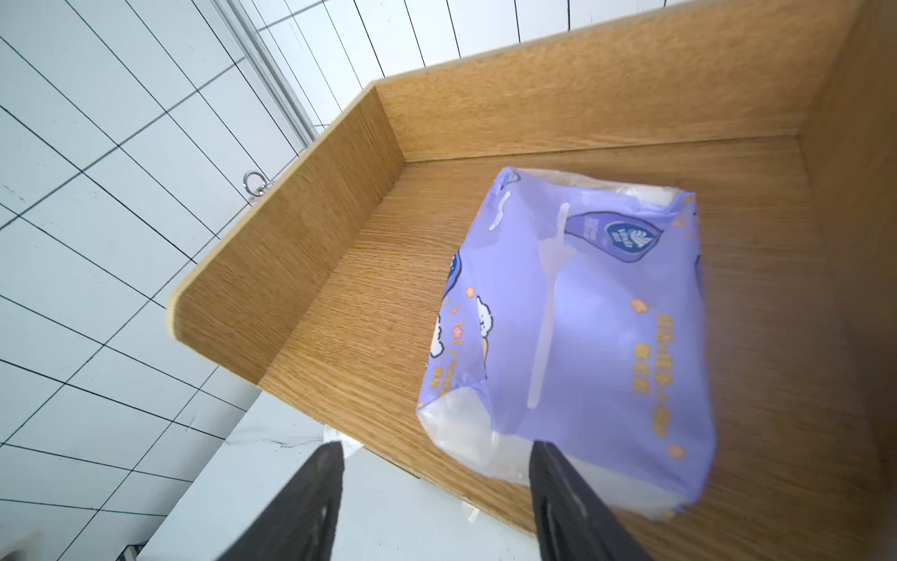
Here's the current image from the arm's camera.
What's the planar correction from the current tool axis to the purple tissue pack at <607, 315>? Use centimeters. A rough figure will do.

You'd move 6 cm right and 3 cm up.

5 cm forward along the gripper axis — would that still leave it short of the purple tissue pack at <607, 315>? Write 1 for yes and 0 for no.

0

